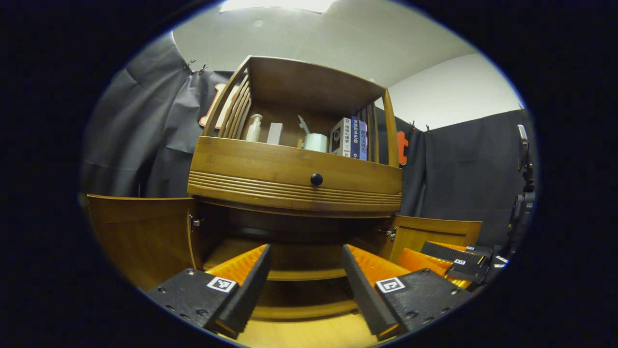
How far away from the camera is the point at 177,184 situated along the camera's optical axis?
1.741 ft

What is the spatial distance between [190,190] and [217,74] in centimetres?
81.3

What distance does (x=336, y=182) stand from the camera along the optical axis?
30.6 cm

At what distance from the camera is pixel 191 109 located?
1.767ft

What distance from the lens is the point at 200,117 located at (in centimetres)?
57.2

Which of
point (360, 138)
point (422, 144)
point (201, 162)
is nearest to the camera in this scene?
point (201, 162)

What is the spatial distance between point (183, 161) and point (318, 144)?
0.618m

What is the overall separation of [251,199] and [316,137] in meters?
0.298

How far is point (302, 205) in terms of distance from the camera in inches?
11.19

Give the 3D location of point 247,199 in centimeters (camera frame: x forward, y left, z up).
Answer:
(26.1, 10.9, -4.9)

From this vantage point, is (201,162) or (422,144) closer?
(201,162)

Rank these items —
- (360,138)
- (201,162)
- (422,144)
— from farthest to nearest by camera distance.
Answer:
(422,144) > (360,138) > (201,162)

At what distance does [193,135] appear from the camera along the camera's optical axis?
1.834 feet

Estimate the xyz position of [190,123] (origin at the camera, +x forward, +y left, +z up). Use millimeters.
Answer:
(546, 572, 287)

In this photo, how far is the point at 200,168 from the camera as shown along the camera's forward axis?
0.242 m

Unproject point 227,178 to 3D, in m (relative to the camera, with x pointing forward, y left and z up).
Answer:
(0.255, 0.148, -0.005)

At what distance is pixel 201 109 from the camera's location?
57.0 cm

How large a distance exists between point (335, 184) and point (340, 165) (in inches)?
1.78

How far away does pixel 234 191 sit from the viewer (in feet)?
0.839

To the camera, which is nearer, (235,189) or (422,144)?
(235,189)

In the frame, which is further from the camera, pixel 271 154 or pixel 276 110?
pixel 276 110

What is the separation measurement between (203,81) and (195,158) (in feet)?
2.330

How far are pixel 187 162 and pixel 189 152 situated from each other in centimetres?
5.2
